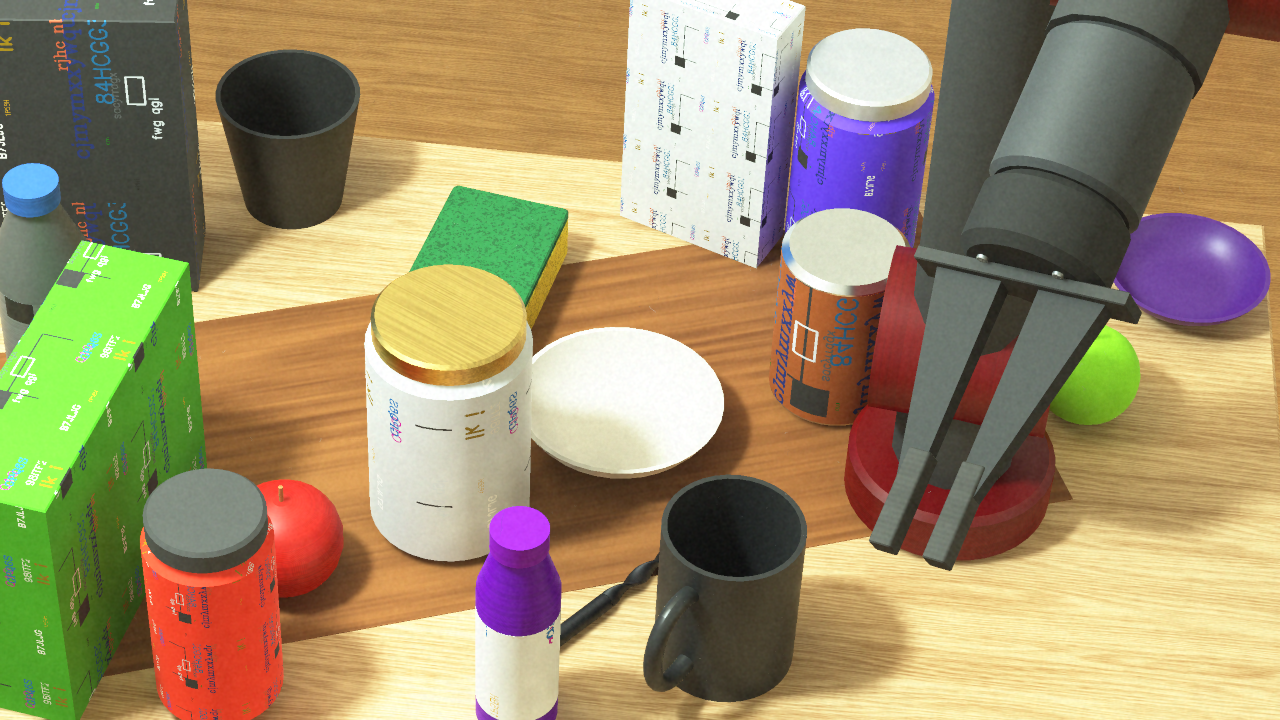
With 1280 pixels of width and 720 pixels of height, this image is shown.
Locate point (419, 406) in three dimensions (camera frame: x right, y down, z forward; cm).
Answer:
(-11.5, 2.4, 151.2)

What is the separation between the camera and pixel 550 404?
5.505ft

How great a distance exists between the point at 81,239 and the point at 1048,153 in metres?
0.65

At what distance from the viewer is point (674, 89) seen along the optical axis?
1727mm

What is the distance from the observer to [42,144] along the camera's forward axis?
5.471 feet

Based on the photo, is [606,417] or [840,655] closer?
[840,655]

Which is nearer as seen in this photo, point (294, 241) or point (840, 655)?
point (840, 655)

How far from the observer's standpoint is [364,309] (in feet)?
5.72

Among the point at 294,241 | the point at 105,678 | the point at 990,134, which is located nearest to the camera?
the point at 990,134

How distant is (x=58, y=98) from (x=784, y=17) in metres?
0.42

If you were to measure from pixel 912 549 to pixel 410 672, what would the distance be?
11.35 inches

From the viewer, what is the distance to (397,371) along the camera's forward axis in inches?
59.41

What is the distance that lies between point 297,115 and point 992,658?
570 millimetres

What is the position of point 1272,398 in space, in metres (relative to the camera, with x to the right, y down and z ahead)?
(0.375, 0.023, 1.721)

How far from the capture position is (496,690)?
1486 mm

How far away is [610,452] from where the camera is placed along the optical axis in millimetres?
1660

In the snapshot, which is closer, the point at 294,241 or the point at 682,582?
the point at 682,582

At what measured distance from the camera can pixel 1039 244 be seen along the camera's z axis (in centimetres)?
113.6

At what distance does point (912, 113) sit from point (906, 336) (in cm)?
20.2

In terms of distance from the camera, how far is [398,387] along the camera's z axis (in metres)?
1.51

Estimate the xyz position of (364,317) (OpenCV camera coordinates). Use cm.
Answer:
(-16.5, -2.5, 174.0)

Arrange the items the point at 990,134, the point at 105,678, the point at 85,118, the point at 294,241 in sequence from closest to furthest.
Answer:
1. the point at 990,134
2. the point at 105,678
3. the point at 85,118
4. the point at 294,241

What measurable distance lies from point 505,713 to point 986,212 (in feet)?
1.53
